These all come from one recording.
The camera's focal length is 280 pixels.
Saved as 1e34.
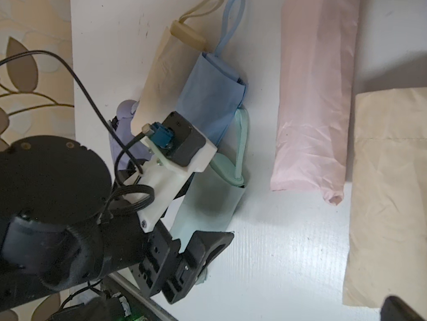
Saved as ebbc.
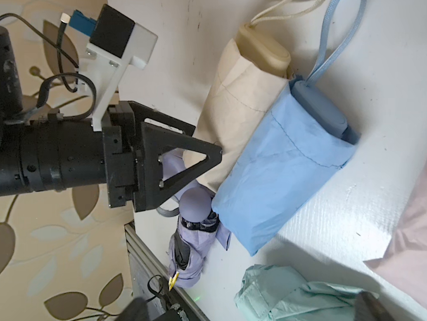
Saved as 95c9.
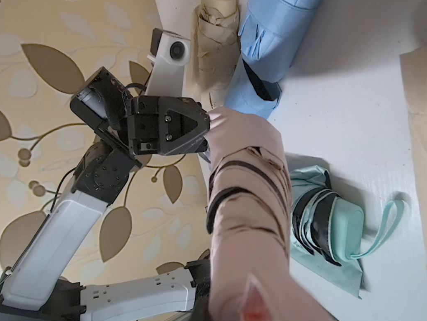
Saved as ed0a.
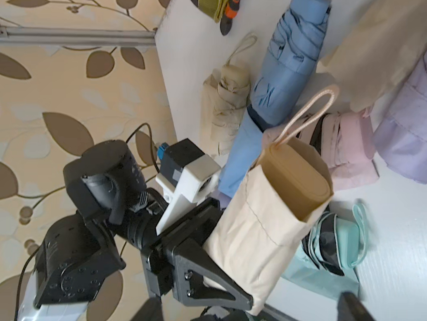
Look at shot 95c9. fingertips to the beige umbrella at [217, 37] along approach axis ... 33.0 cm
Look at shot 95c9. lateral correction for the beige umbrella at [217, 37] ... Left
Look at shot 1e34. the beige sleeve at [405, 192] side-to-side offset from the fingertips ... Right: 11.4 cm
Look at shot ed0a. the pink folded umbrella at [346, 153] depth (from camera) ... 31.4 cm
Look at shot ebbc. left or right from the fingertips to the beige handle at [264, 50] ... Right
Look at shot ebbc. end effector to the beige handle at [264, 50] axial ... 17.6 cm
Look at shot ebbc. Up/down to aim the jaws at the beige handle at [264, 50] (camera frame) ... Up
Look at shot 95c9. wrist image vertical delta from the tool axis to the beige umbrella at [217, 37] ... Up: 5.4 cm
